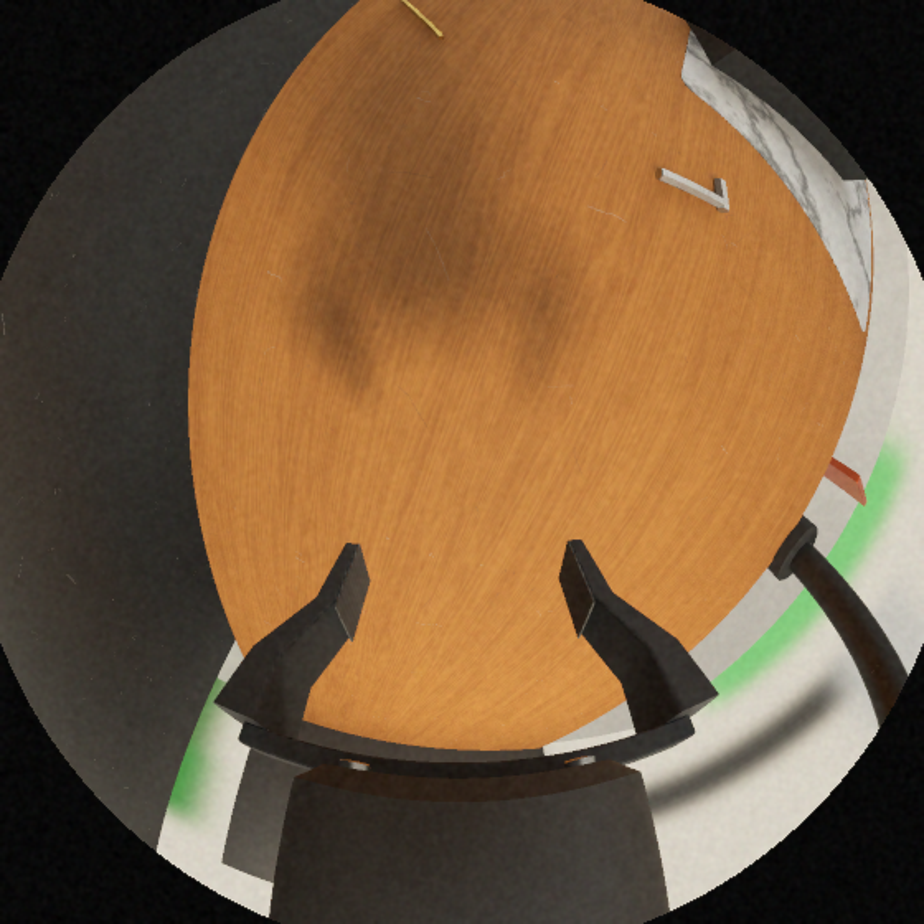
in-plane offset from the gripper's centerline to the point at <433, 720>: Left by 4.5 cm, down by 43.9 cm.
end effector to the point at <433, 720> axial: 7.9 cm.
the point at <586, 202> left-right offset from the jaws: Right by 6.4 cm.
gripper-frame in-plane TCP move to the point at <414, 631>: Left by 4.2 cm, down by 16.1 cm.
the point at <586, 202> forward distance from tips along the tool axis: 7.8 cm.
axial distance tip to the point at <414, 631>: 7.8 cm.
